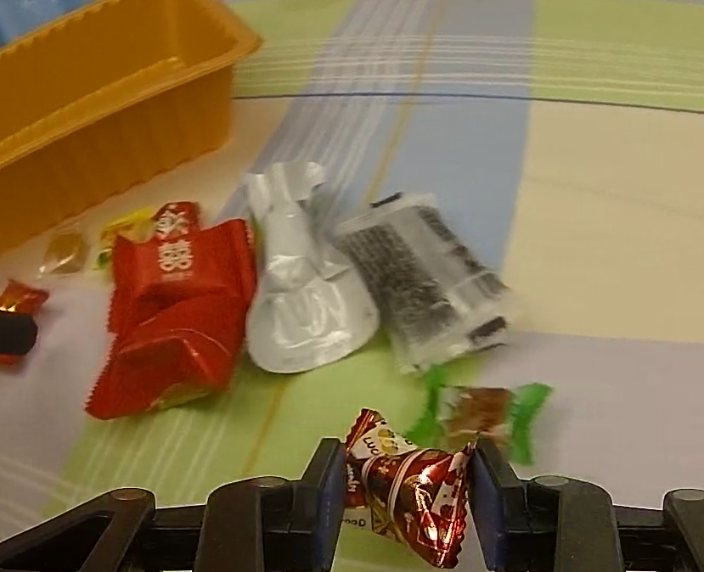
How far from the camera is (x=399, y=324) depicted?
23.0 centimetres

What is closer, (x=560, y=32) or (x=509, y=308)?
(x=509, y=308)

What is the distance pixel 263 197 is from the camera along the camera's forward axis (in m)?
0.286

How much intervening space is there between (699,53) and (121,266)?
37.8cm

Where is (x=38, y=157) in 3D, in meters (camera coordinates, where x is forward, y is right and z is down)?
(0.300, -0.165, -0.067)

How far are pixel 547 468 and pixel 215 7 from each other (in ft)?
1.069

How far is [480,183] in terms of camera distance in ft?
0.996

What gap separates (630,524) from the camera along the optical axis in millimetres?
82

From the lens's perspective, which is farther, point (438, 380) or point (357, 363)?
point (357, 363)

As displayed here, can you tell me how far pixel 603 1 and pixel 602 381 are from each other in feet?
1.176

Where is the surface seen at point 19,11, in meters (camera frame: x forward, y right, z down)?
(1.009, -0.640, -0.519)

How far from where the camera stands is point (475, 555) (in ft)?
0.589

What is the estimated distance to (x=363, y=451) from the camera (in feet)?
0.450

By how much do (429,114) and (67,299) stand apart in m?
0.221

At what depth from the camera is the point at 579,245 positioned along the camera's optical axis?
0.864 feet

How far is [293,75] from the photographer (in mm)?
418

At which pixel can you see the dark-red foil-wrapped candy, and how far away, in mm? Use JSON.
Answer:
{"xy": [408, 483], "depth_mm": 126}

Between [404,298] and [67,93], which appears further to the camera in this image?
[67,93]
